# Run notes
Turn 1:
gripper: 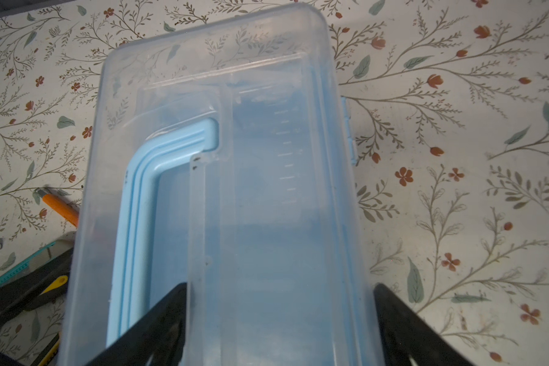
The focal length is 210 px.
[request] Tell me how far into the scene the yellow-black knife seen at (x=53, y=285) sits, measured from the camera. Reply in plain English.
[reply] From the lens, the yellow-black knife seen at (x=53, y=285) is about 21.9 centimeters away.
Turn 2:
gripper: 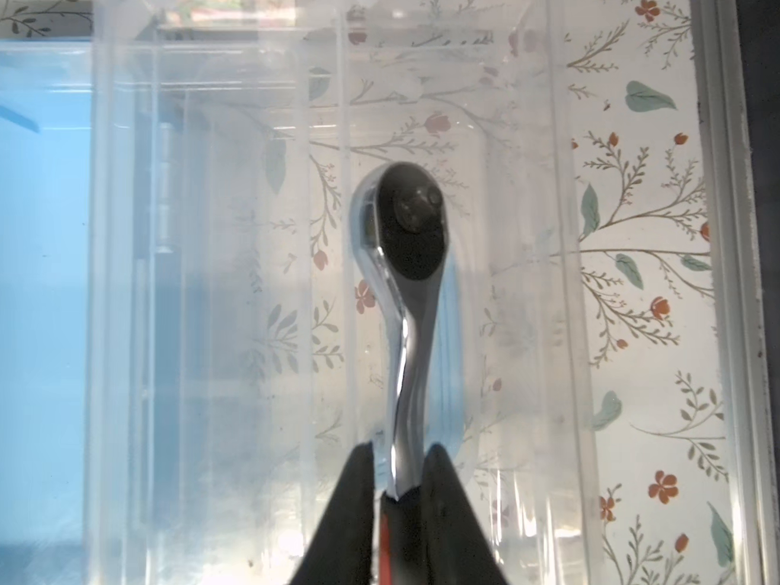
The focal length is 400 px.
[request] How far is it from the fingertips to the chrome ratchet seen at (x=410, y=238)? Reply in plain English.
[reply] Distance from the fingertips to the chrome ratchet seen at (x=410, y=238): 5.2 centimeters.
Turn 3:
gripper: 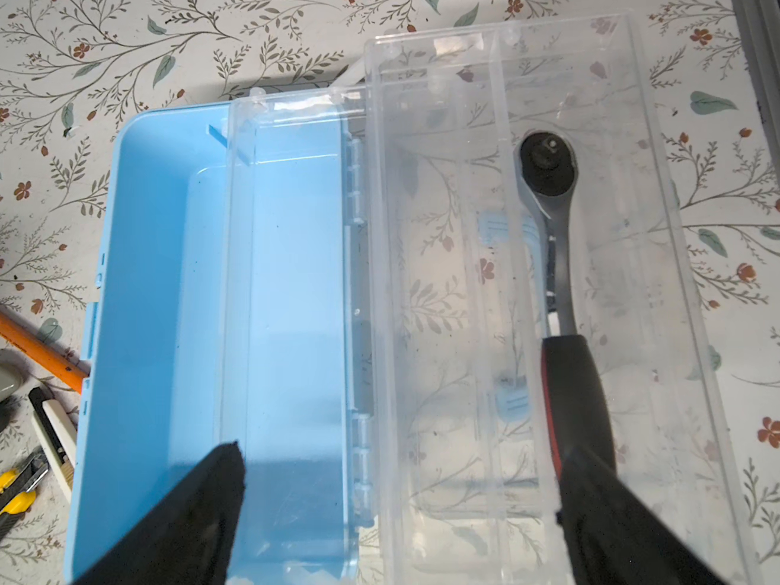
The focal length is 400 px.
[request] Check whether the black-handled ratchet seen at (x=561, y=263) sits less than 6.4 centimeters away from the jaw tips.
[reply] no
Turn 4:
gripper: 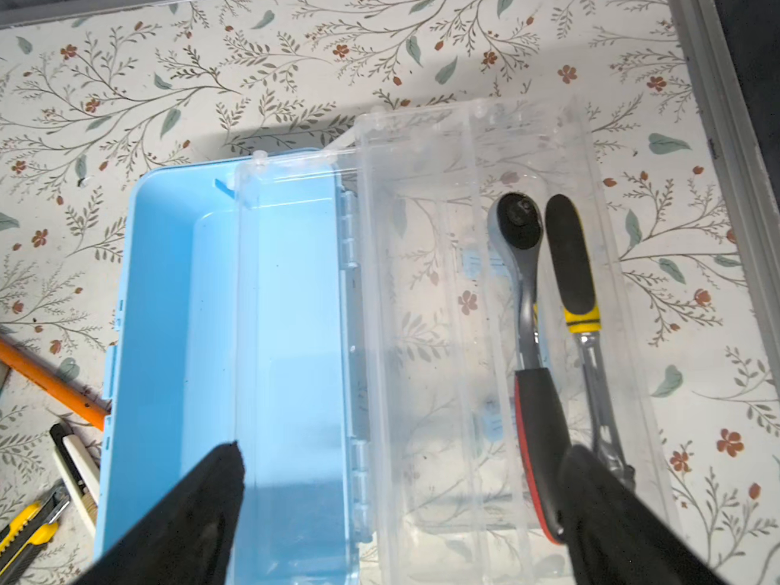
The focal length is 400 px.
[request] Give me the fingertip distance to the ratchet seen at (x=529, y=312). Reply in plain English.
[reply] The separation between the fingertips and the ratchet seen at (x=529, y=312) measures 11.8 centimeters.
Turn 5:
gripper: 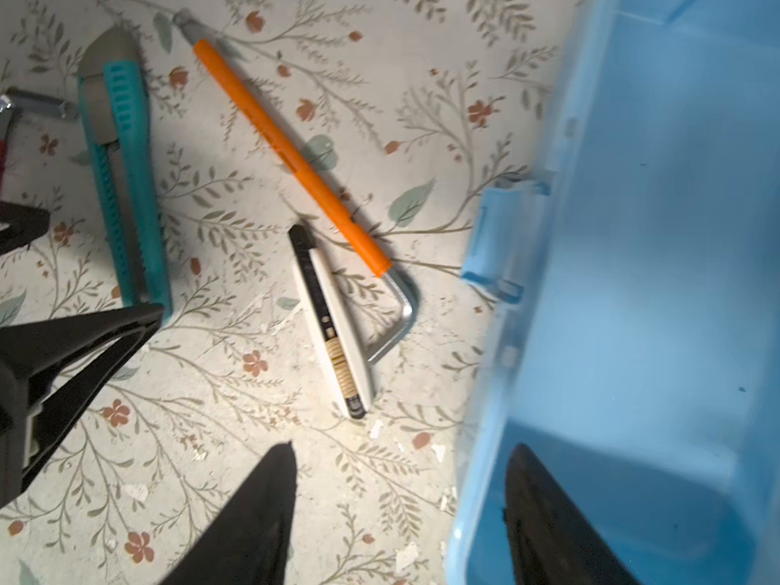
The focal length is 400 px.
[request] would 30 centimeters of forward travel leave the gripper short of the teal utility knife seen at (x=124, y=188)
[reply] no
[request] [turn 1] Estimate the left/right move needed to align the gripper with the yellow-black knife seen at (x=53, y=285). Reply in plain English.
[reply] The side offset from the fingertips to the yellow-black knife seen at (x=53, y=285) works out to 24.3 centimeters left.
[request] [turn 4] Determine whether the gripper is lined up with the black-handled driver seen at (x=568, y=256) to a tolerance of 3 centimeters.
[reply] no
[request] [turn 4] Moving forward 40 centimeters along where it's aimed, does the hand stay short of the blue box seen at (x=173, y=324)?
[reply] no
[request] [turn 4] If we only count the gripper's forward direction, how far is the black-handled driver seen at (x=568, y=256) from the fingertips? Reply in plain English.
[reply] The approach-axis offset between the TCP and the black-handled driver seen at (x=568, y=256) is 11.0 centimeters.
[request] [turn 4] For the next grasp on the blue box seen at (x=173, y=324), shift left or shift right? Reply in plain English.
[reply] For alignment with the blue box seen at (x=173, y=324), the direction of travel is left.
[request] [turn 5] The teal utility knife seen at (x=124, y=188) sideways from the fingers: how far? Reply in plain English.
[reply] To line the gripper up with the teal utility knife seen at (x=124, y=188), it needs to move 15.6 centimeters left.
